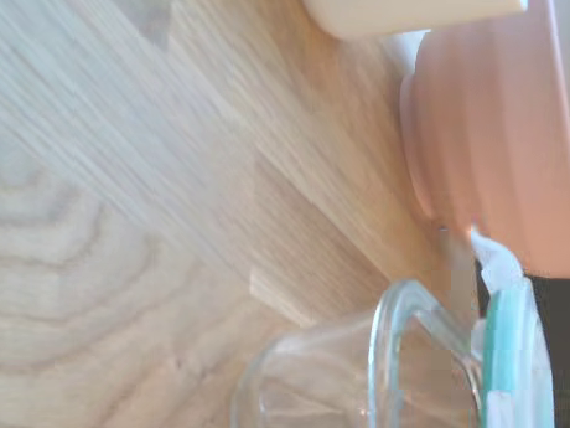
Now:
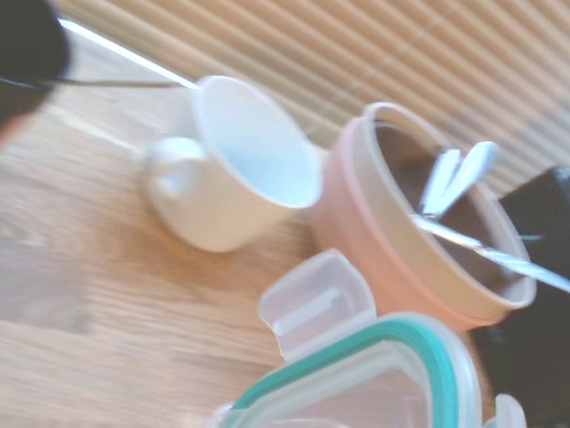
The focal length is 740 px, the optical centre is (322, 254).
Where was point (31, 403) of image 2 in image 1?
[45, 129]
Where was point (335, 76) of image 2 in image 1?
out of view
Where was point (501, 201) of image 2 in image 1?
out of view
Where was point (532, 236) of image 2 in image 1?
out of view
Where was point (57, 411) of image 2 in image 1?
[87, 169]
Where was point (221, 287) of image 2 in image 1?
[318, 87]
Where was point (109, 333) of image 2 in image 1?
[188, 67]
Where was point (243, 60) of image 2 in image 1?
out of view
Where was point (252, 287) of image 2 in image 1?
[344, 110]
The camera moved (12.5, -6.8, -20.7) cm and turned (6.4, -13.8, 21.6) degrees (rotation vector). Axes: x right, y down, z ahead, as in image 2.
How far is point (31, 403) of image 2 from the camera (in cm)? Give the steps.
Match in image 1: (45, 129)
Lens distortion: small
With the camera's turn undone = (45, 129) rotated by (-6.4, 13.8, -21.6) degrees = (223, 287)
Shift in x = 223 - 31 = 192 px
Pixels from centre = 223 - 322 = -99 px
Depth = (focal length · move right - pixels from centre · move ahead) / shift = (740 · 12.5 - (-99) · (-20.7)) / 192 = (9250 - 2049.3) / 192 = 7200.7 / 192 = 37.5 cm
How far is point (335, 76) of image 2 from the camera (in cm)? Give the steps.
Match in image 1: out of view, so can't triangulate
Depth ≈ 75.1 cm
